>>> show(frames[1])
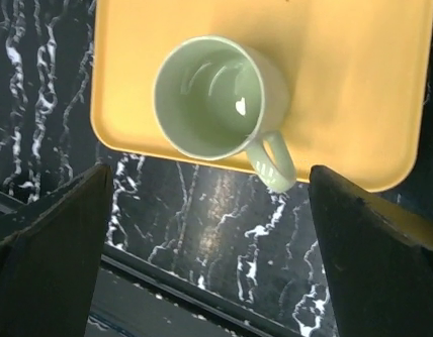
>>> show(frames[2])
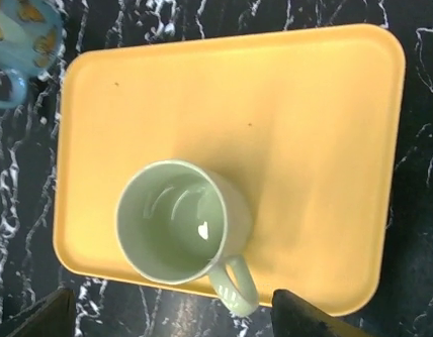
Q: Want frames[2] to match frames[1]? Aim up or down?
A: Down.
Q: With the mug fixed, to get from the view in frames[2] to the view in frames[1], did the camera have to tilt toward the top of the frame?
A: No.
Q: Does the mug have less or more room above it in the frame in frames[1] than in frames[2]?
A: Less.
